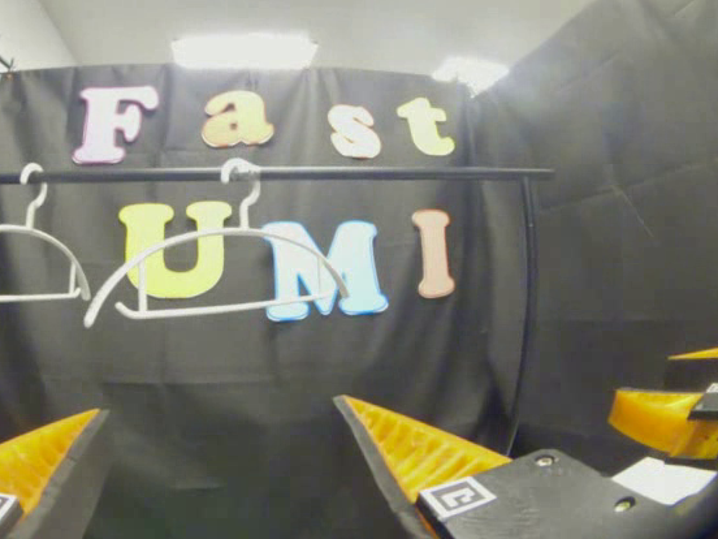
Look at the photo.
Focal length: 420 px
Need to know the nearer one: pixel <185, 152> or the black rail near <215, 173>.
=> Of pixel <185, 152> and the black rail near <215, 173>, the one in front from the camera's view is the black rail near <215, 173>.
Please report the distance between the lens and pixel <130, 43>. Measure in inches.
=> Measured from the camera, pixel <130, 43> is 90.6 inches away.
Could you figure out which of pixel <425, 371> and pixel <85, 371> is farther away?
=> Between pixel <85, 371> and pixel <425, 371>, the one that lies farther from the camera is pixel <425, 371>.
